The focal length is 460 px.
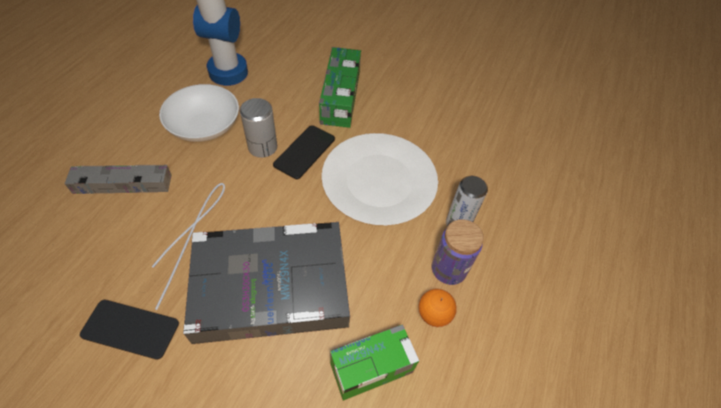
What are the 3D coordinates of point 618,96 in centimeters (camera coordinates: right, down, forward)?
(68.6, -28.5, 121.1)

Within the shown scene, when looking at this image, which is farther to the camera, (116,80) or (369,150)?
(116,80)

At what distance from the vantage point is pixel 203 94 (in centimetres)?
109.2

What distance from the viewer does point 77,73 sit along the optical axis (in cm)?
114.7

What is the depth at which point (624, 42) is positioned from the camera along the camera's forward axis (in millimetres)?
1355

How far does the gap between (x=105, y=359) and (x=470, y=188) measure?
2.262 ft

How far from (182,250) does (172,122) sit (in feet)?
1.090

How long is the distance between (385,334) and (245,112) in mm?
518

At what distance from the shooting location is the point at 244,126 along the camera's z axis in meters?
0.956

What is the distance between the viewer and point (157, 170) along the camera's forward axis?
94.4 cm

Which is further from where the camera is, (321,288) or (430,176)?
(430,176)

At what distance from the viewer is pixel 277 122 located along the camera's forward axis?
1.089m

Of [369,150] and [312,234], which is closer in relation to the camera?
[312,234]

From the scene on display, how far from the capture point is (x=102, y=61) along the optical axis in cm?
117.8

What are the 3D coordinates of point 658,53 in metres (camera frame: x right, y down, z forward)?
(0.871, -0.440, 1.331)

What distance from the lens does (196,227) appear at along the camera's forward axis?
91.3 centimetres

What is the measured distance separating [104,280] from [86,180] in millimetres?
221
